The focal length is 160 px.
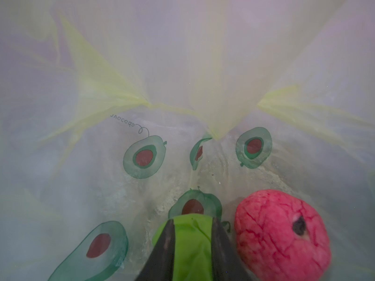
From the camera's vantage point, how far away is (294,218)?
4.79 inches

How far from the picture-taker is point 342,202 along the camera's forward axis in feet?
0.553

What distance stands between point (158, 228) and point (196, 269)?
0.095 meters

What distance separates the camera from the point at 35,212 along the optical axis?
0.187 m

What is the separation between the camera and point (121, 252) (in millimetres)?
161

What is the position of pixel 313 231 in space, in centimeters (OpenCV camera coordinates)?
(9.4, 6.3, 11.6)

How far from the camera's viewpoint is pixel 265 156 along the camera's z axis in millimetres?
202

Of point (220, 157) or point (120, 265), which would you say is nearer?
point (120, 265)

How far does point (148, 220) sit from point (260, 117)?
0.199 m

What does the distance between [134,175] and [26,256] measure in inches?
4.79

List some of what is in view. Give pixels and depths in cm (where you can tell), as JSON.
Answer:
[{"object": "pink-red fruit", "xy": [282, 233], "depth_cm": 11.7}, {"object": "plastic bag", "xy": [92, 80]}, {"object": "green fruit", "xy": [190, 248], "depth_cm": 8.8}]

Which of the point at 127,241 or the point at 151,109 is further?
the point at 151,109

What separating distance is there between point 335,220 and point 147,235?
0.196 meters

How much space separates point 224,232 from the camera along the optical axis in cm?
8.1

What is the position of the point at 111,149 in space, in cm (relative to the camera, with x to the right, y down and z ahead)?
(-10.6, 1.1, 22.4)

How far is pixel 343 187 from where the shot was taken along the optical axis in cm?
17.6

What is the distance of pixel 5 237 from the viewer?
17.6 cm

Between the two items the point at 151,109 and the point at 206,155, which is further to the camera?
the point at 151,109
